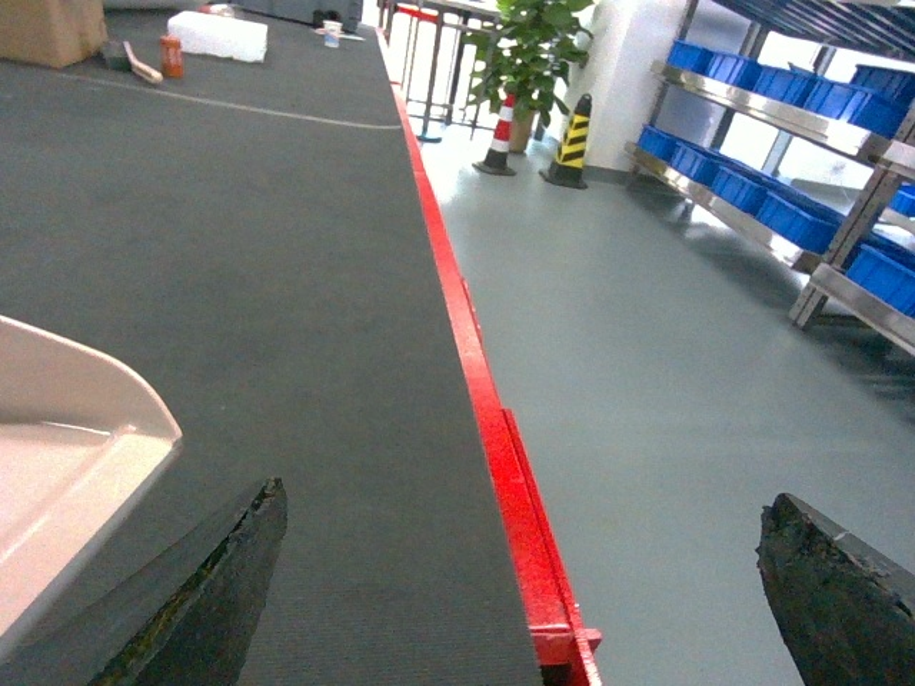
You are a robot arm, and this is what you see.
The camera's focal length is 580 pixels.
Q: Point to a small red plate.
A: not in view
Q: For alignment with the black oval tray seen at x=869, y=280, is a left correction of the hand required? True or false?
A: not in view
